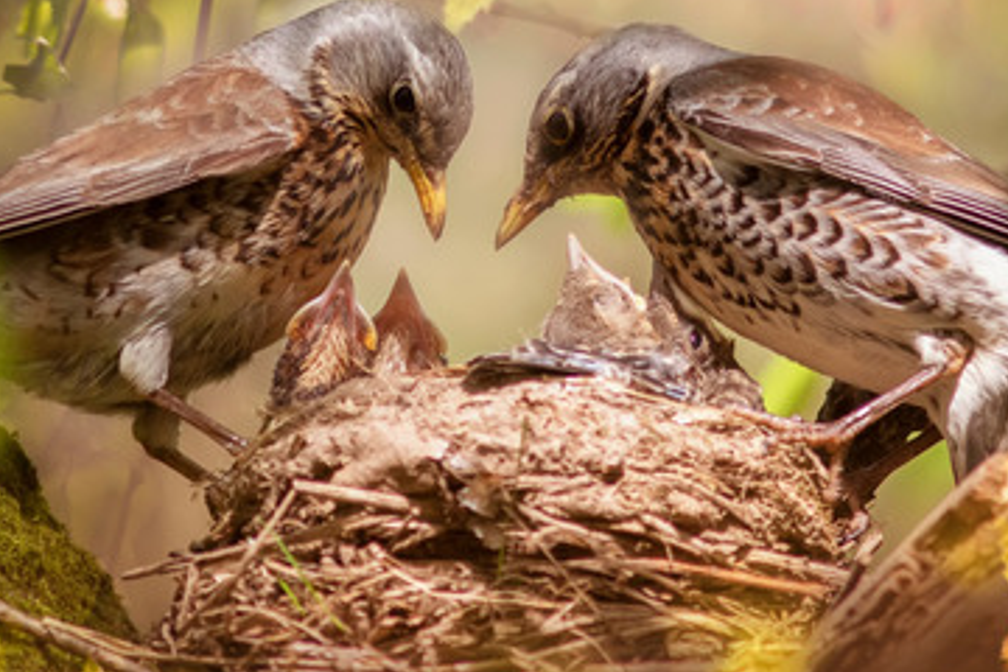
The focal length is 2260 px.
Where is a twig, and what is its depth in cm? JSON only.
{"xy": [15, 614], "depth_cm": 53.2}
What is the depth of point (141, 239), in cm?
64.0
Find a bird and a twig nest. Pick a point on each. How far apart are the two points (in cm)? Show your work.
Bird: pixel (838, 233), depth ~ 61.9 cm
Twig nest: pixel (502, 553), depth ~ 57.3 cm
Difference across the image ~ 12.3 cm
Depth difference = 61.9 - 57.3 = 4.6 cm
Total distance = sqrt(difference across the image**2 + depth difference**2) = sqrt(12.3**2 + 4.6**2) = 13.1 cm
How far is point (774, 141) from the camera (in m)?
0.620
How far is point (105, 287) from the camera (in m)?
0.635
